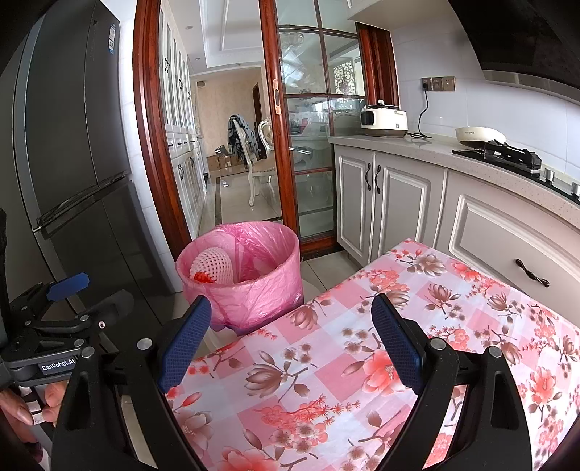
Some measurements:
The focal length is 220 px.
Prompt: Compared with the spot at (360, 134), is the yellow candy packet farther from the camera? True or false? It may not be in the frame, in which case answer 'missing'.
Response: missing

Prompt: does the camera sit more than 40 centimeters from the flowered pink tablecloth near (363, 362)
True or false? It may not be in the frame, in which case answer 'missing'.
Response: False

